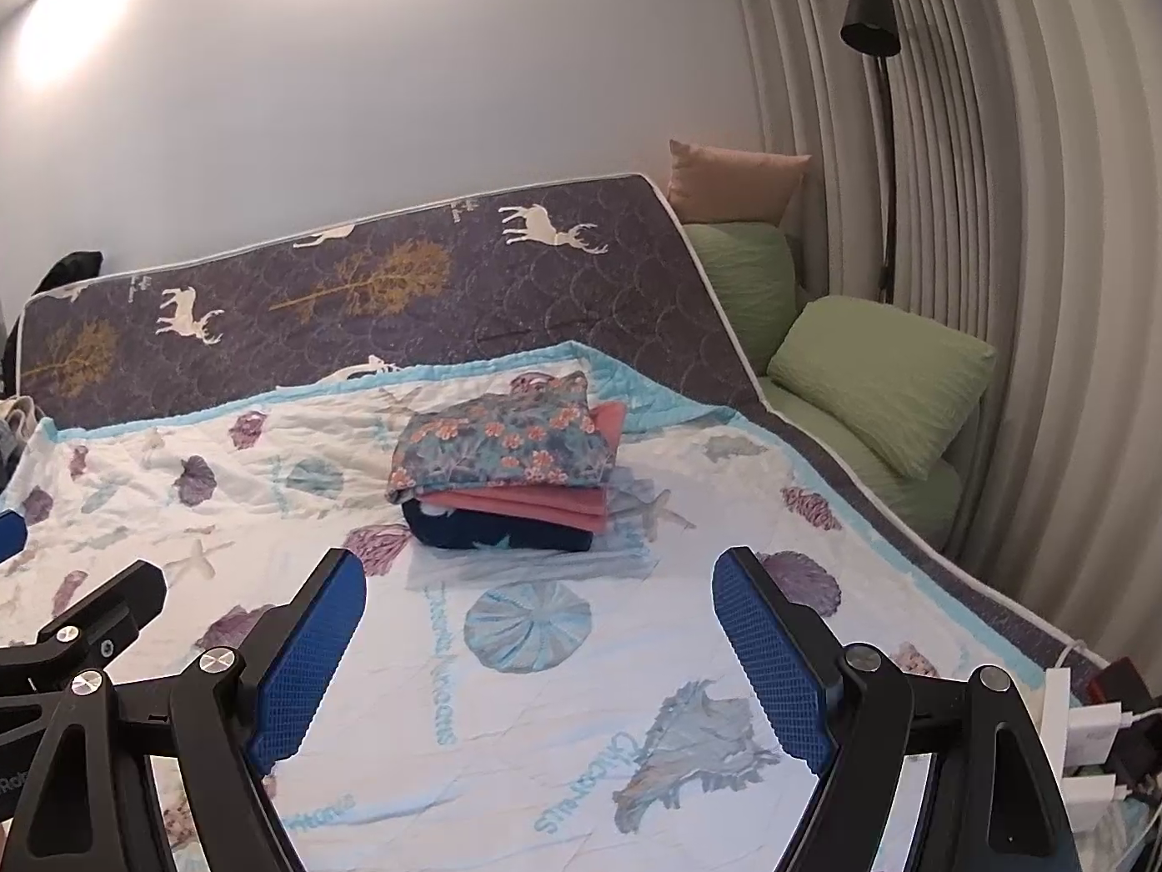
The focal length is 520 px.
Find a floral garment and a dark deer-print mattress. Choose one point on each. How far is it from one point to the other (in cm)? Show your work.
Floral garment: at (538, 433), depth ≈ 54.8 cm
Dark deer-print mattress: at (589, 260), depth ≈ 118.2 cm
Offset across the image ≈ 40.5 cm
Depth offset = 118.2 - 54.8 = 63.4 cm
Total distance = √(offset across the image² + depth offset²) = √(40.5² + 63.4²) = 75.2 cm
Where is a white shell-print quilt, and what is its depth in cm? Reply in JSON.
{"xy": [603, 764], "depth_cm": 28.7}
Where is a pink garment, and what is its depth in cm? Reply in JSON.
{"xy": [580, 508], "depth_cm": 50.7}
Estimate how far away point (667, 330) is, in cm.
110.2
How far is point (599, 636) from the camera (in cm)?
41.2
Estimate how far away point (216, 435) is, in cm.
89.0
